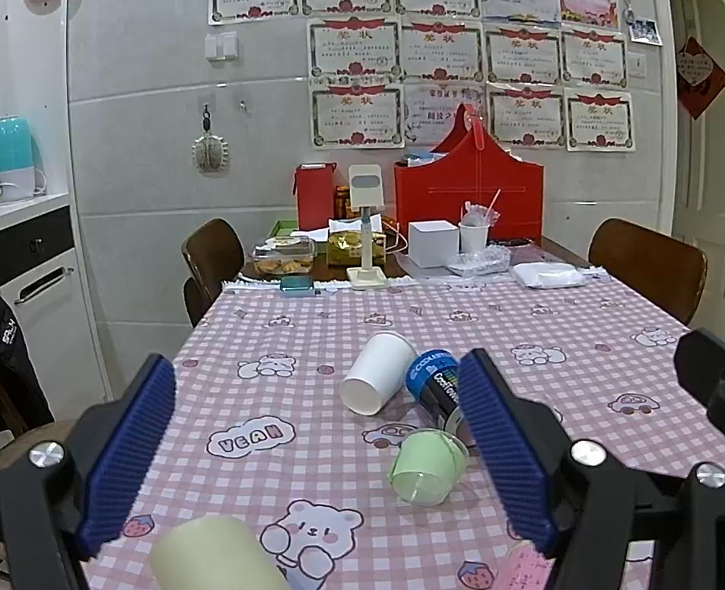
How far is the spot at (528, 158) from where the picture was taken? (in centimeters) 139.9 cm
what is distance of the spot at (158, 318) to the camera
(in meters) 1.524 m
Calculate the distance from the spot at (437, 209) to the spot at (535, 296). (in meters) 0.452 m
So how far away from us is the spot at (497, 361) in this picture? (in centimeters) 64.1 cm
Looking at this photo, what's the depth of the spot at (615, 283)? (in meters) 0.900 m
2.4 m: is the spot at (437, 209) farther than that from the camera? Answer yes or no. no
